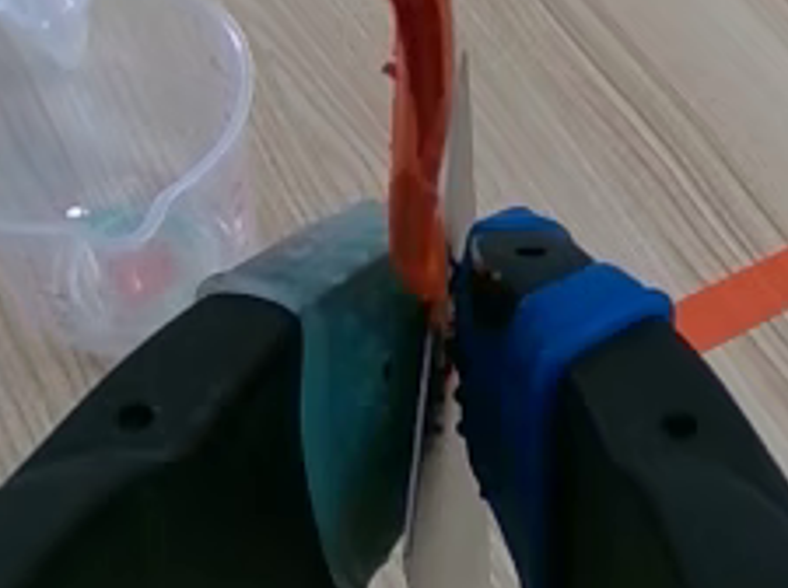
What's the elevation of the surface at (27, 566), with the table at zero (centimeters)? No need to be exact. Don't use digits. Thirty-one centimetres
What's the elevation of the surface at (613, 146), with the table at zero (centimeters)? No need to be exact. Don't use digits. Zero centimetres
